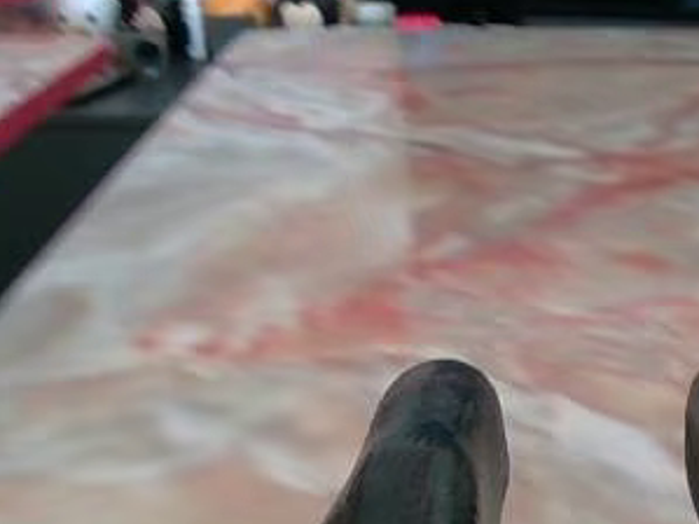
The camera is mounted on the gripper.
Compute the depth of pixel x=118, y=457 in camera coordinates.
Estimated at 26.6 centimeters.
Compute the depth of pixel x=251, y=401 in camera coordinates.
Estimated at 28.7 centimeters.
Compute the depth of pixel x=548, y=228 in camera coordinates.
Estimated at 40.0 centimeters.
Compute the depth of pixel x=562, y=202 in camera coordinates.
Estimated at 42.9 centimeters.
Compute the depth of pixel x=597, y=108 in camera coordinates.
Estimated at 57.4 centimeters.
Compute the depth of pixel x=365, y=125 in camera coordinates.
Estimated at 55.7 centimeters.
